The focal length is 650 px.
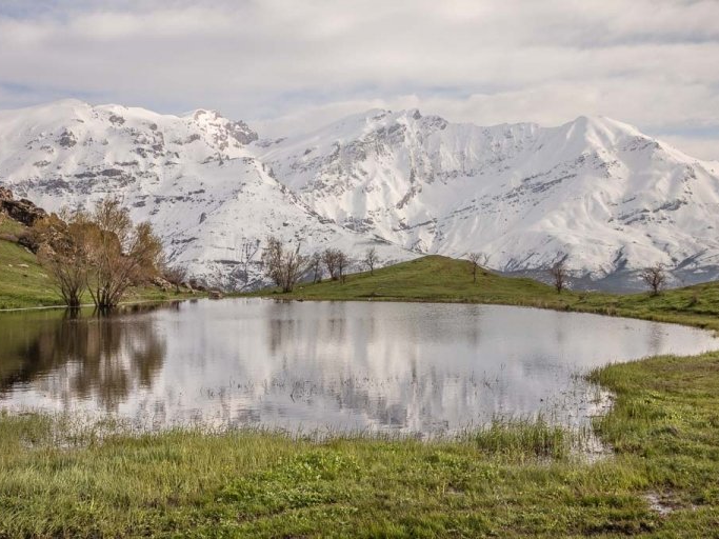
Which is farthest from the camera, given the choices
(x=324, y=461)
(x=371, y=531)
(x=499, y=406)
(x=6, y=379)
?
(x=6, y=379)

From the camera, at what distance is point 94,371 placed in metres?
47.1

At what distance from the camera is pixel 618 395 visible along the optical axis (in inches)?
1475

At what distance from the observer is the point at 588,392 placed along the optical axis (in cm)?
3989

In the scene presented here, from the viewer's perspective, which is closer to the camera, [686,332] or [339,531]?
[339,531]

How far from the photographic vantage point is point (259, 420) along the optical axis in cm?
3241

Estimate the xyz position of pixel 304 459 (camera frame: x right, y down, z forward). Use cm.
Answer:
(-174, 606, 2080)

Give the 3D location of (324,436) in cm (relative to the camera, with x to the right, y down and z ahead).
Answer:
(-150, 719, 2813)

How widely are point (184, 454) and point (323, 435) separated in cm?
785

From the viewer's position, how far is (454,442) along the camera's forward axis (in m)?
25.4

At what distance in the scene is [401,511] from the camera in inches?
626

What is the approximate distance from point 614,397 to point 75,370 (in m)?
36.5

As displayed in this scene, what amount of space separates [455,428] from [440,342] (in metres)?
37.0

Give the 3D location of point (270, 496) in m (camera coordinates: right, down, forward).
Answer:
(-2.36, 5.99, 17.24)

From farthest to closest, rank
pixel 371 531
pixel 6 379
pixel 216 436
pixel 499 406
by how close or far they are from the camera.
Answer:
1. pixel 6 379
2. pixel 499 406
3. pixel 216 436
4. pixel 371 531

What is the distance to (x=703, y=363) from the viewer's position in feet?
145

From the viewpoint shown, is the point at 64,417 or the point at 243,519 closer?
the point at 243,519

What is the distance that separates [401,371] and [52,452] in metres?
28.9

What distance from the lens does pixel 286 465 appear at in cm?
2003

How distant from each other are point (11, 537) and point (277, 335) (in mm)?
59300

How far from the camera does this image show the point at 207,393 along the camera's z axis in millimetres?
39541

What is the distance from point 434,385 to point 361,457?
20969 mm

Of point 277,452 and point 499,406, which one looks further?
point 499,406
